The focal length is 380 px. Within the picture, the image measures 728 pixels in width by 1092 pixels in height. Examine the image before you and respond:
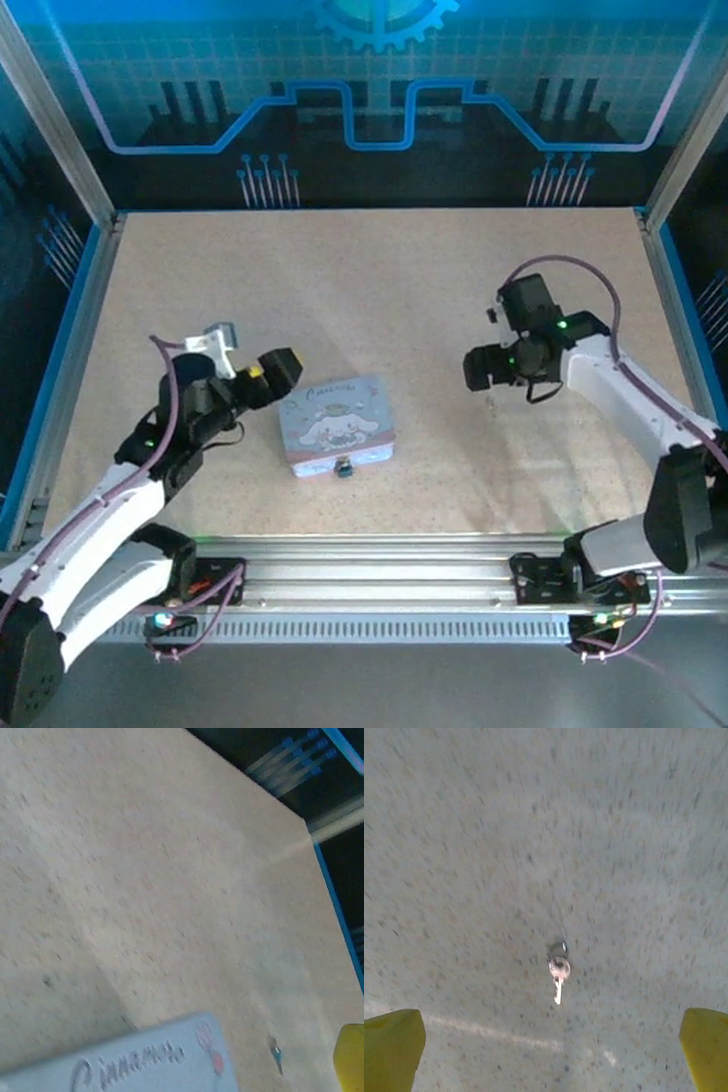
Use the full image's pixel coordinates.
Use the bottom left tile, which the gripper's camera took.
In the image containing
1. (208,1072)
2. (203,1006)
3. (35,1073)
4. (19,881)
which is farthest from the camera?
(203,1006)

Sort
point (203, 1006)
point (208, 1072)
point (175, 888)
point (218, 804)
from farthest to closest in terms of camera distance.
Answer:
point (218, 804) → point (175, 888) → point (203, 1006) → point (208, 1072)

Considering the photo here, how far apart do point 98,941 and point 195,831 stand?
0.806 feet

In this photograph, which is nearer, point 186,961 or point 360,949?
point 186,961

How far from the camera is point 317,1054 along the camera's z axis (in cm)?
51.7

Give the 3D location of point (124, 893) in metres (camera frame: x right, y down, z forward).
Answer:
(-0.055, -0.015, 0.354)

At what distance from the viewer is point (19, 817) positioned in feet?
0.962

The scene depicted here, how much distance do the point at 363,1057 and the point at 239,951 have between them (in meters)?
0.384

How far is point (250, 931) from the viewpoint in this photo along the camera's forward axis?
1.664 ft

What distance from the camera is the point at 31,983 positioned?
0.251 meters

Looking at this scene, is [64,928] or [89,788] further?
[89,788]

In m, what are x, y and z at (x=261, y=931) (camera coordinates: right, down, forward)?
(0.106, 0.030, 0.529)

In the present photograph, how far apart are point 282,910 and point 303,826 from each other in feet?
1.136

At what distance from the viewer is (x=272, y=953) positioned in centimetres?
52.8

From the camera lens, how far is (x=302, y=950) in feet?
1.995

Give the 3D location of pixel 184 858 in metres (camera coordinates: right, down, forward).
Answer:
(0.002, -0.061, 0.454)

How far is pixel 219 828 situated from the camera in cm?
55.3

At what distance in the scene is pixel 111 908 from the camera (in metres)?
0.334

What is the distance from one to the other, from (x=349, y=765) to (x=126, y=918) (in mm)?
641

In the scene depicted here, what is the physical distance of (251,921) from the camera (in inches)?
20.48

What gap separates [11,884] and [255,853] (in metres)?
0.430

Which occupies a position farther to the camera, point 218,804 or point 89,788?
point 218,804

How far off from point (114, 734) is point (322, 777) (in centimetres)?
50.5
